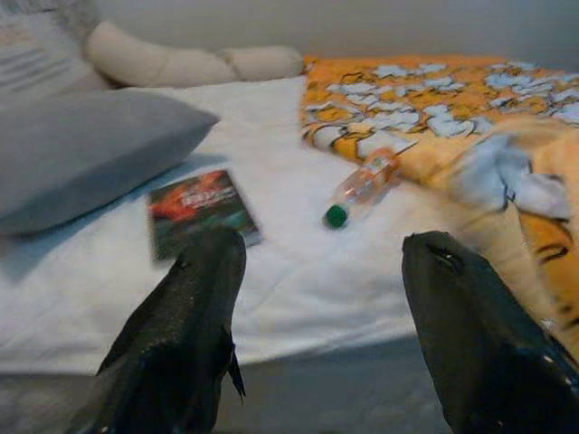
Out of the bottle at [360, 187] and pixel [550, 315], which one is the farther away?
the bottle at [360, 187]
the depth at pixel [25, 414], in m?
0.450m
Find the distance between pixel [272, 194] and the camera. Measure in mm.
592mm
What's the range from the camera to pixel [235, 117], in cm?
95.6cm
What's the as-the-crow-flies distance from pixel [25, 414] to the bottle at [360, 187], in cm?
51.7cm
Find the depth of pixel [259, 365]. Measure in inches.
15.9in
